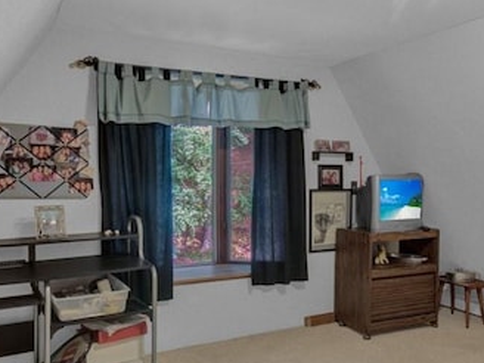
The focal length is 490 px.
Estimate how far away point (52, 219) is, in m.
3.08
